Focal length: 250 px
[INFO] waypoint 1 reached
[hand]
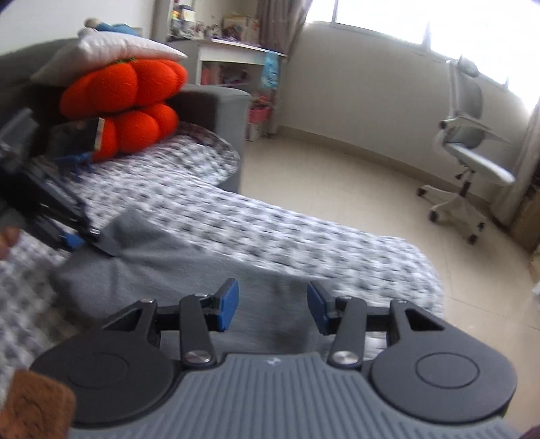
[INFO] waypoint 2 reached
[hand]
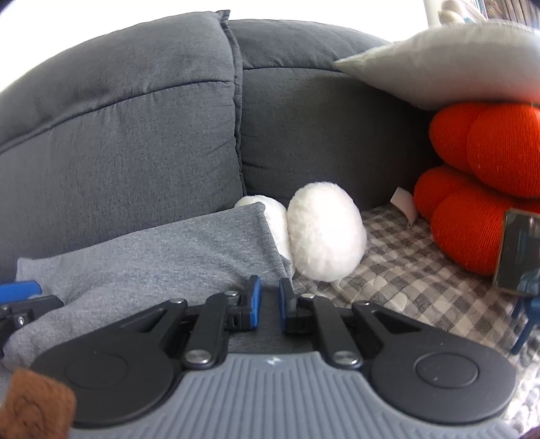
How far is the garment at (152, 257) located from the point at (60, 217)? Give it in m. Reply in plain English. 0.201 m or so.
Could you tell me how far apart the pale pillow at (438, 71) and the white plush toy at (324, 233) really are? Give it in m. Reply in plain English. I get 0.275 m.
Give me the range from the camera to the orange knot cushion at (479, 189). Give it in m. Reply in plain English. Around 0.245 m.
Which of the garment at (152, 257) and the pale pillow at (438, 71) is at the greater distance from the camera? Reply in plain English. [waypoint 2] It would be the pale pillow.
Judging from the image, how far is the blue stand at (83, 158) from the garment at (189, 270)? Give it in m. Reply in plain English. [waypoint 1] Straight line: 0.413 m.
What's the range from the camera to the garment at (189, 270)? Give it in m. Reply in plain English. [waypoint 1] It's roughly 0.221 m from the lens.
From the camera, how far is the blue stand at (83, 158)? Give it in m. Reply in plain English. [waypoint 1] Depth: 0.408 m.
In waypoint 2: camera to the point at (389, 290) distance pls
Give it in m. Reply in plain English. About 0.236 m from the camera.
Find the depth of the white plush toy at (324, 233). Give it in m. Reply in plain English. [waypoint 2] Close to 0.243 m.
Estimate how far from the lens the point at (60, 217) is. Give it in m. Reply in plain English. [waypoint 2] About 0.237 m from the camera.
